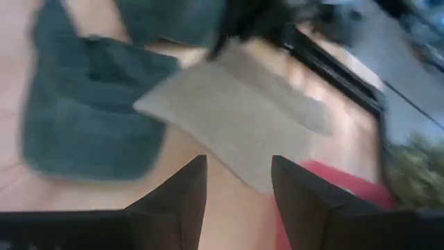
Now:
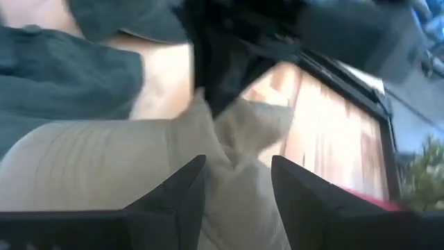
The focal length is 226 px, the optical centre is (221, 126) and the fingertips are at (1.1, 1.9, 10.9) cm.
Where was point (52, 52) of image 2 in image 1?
[113, 58]
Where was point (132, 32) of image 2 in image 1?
[168, 38]
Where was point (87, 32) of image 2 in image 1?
[134, 40]
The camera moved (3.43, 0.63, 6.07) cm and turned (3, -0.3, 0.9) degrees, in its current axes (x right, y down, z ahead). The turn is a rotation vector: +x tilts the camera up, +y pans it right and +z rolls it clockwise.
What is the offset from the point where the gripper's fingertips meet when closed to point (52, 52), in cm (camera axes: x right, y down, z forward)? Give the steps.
Same point in image 1: (113, 58)
Lens distortion: small
With the camera's turn undone = (113, 58) rotated by (-3, 0.3, -0.9) degrees = (115, 73)
Parallax in x = 115 - 52 = 63 px
Pixels from centre = 115 - 221 = -106 px
Depth = (focal length * move right - pixels from centre * move ahead) / parallax = (226 * 3.43 - (-106) * 6.07) / 63 = (775.18 - (-643.42)) / 63 = 1418.6 / 63 = 22.5 cm
Right of the camera ≈ -17.1 cm
Down from the camera ≈ -7.5 cm
From the fingertips = (right, down, depth) - fingertips = (-17.1, -7.5, 22.5) - (1.1, 1.9, 10.9) = (-18.2, -9.4, 11.6) cm
Between the fingers? no
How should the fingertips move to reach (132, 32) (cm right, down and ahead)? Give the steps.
Same point in image 1: (168, 38)
Lens distortion: small
With the camera's turn undone = (168, 38) rotated by (-3, 0.3, -0.9) degrees = (169, 52)
Parallax in x = 169 - 132 = 37 px
Pixels from centre = 169 - 221 = -52 px
Depth = (focal length * move right - pixels from centre * move ahead) / parallax = (226 * 3.43 - (-52) * 6.07) / 37 = (775.18 - (-315.64)) / 37 = 1090.82 / 37 = 29.5 cm
Right of the camera = (x - centre x) * depth / focal length = (132 - 221) * 29.5 / 226 = -11.6 cm
Down from the camera = (y - centre y) * depth / focal length = (32 - 126) * 29.5 / 226 = -12.3 cm
From the fingertips = (right, down, depth) - fingertips = (-11.6, -12.3, 29.5) - (1.1, 1.9, 10.9) = (-12.7, -14.2, 18.6) cm
Between the fingers? no
